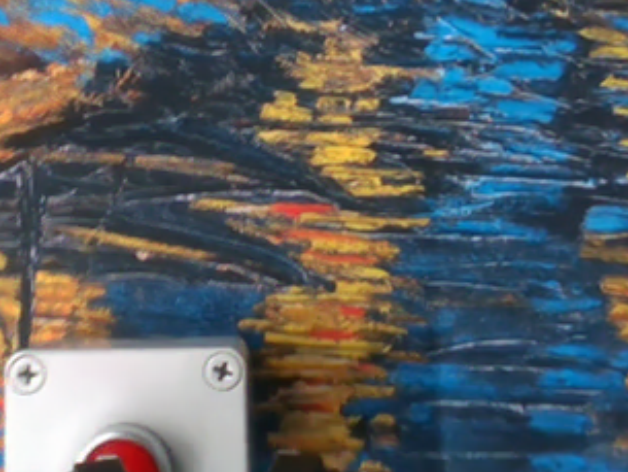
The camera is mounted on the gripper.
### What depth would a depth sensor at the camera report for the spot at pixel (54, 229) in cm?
33.4

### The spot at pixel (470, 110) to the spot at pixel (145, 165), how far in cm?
12.0

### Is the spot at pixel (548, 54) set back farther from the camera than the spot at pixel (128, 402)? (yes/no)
Yes.

